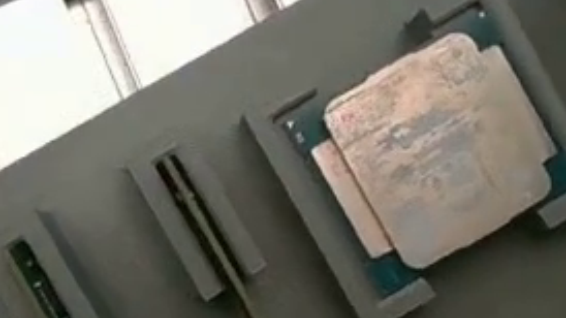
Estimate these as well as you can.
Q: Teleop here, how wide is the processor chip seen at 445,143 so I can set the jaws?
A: About 4.4 cm, judging by the image.
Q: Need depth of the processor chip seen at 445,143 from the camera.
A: Somewhere near 18.0 cm.
